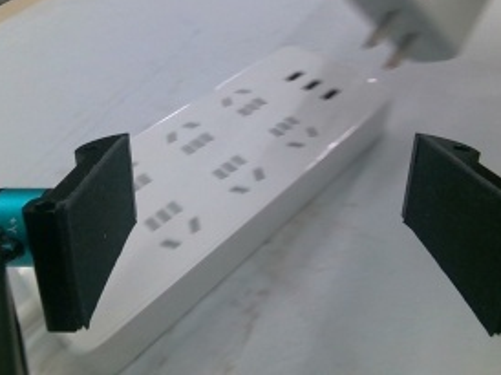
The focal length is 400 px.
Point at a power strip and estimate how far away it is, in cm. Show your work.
Position in the image: (238, 160)
Opposite edges: (148, 129), (255, 248)
Span in pixels = √((255 - 148)² + (248 - 129)²) = 160 px
Real span ≈ 8.9 cm
Distance = focal length × real span / span in pixels = 400 × 8.9 / 160 = 22.2 cm
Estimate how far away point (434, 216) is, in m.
0.10
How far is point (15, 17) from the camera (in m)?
0.41
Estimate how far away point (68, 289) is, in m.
0.07
